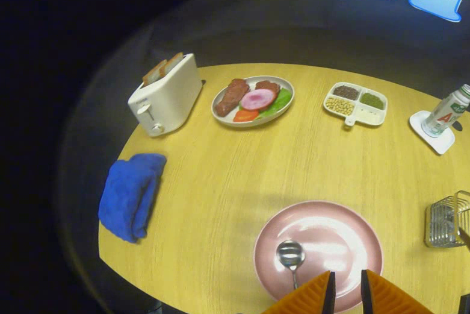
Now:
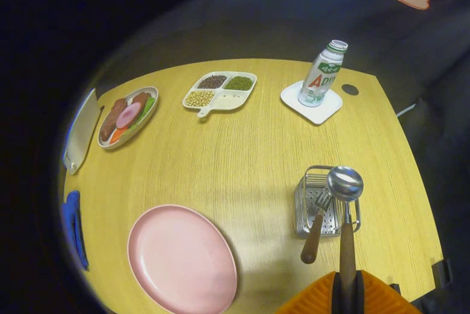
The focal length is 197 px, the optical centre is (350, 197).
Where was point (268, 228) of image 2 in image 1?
[404, 235]
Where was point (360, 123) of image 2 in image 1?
[467, 157]
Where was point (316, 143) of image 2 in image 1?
[439, 170]
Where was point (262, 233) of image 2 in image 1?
[399, 238]
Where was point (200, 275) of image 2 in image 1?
[339, 267]
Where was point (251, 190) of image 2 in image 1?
[394, 200]
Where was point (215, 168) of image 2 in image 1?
[364, 175]
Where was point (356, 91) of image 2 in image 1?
[461, 127]
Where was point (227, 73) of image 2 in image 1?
[357, 87]
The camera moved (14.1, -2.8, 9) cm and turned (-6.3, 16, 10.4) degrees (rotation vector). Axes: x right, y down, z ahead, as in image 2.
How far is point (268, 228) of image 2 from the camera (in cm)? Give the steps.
Same point in image 1: (404, 235)
Lens distortion: too large to triangulate
Depth ≈ 29.4 cm
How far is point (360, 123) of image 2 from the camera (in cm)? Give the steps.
Same point in image 1: (467, 157)
Lens distortion: too large to triangulate
Depth ≈ 48.1 cm
